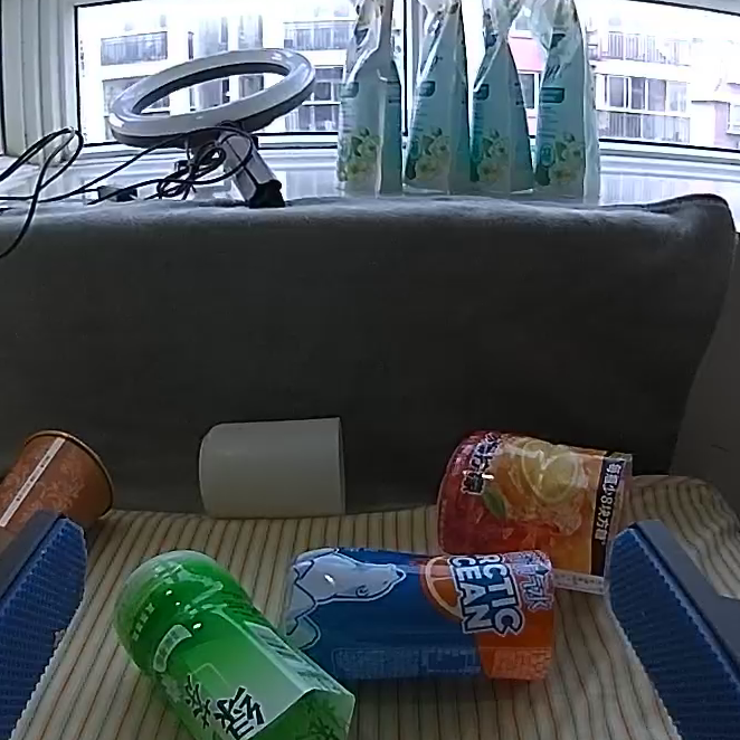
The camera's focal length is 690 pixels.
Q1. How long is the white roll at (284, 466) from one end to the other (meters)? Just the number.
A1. 0.100

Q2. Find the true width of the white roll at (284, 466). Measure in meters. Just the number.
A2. 0.066

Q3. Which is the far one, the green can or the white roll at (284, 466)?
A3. white roll

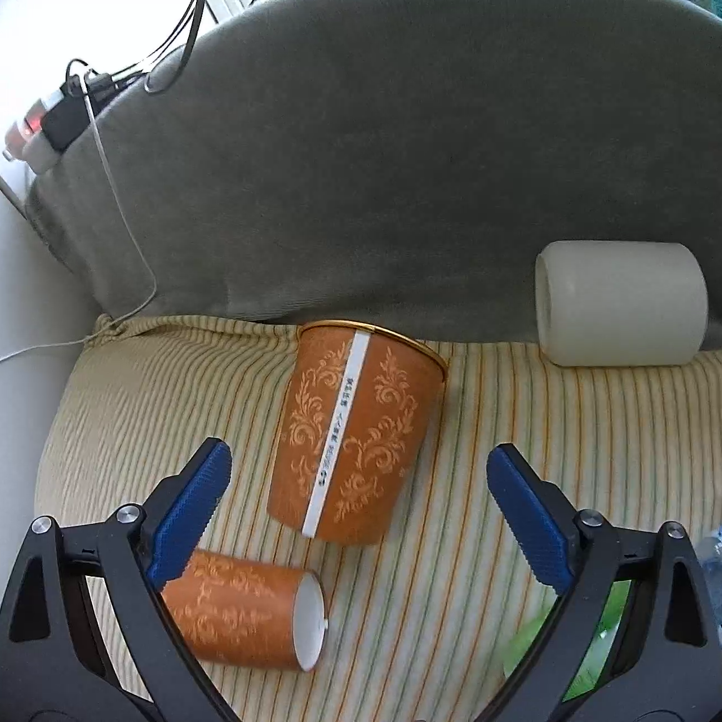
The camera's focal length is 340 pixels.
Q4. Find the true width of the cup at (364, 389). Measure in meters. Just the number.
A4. 0.058

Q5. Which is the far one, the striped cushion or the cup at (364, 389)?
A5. striped cushion

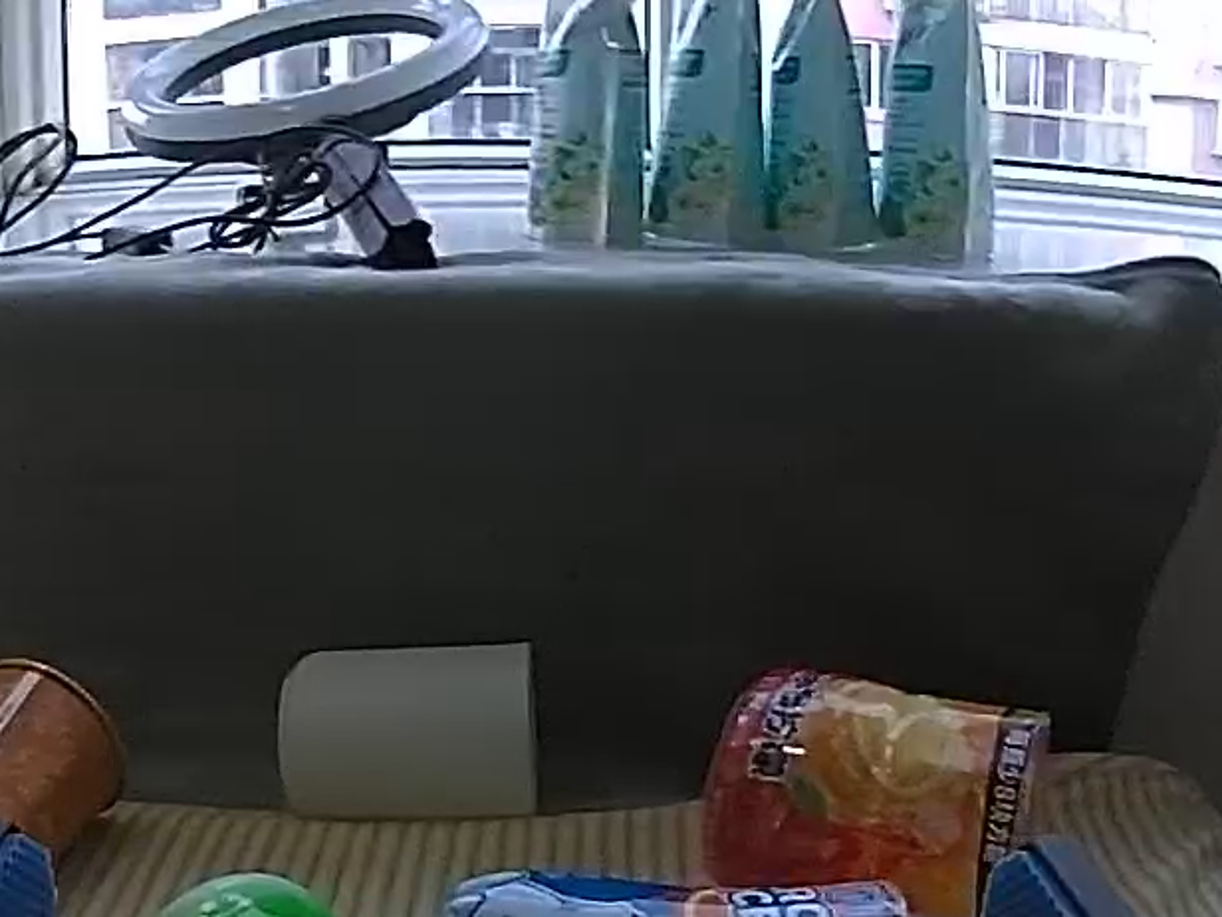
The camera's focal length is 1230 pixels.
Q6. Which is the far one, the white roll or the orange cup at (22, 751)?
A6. white roll

